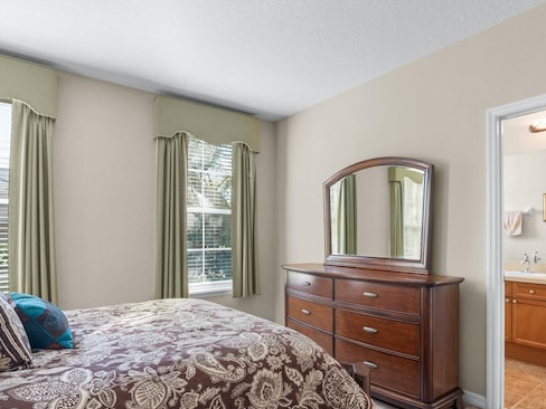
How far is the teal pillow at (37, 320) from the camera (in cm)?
152.4
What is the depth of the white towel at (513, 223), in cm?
425.0
